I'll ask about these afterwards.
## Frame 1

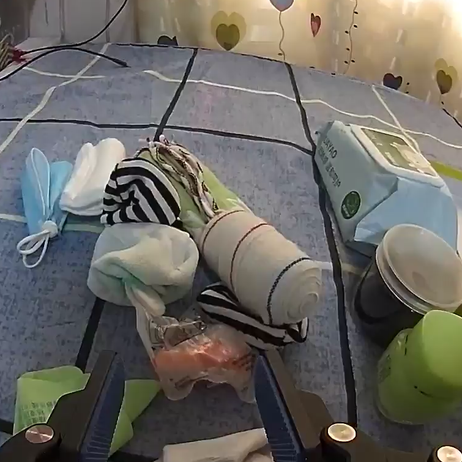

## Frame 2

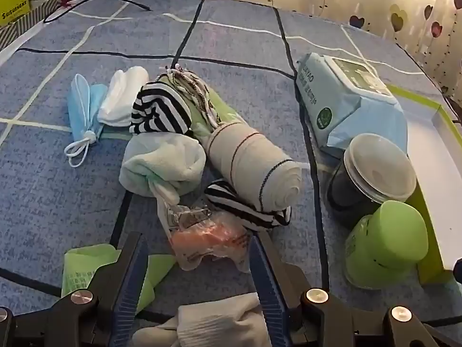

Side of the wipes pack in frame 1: right.
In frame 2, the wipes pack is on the right.
